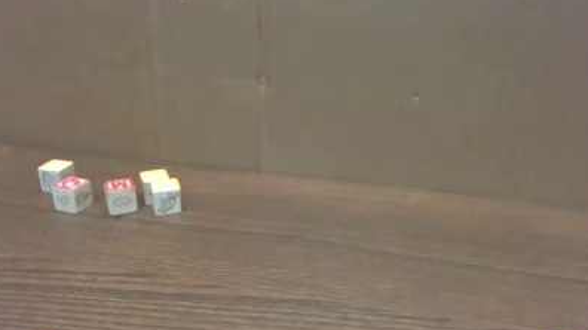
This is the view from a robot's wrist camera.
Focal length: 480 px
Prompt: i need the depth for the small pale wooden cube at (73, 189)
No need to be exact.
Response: 53 cm.

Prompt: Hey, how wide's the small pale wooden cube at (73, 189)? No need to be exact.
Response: 4 cm.

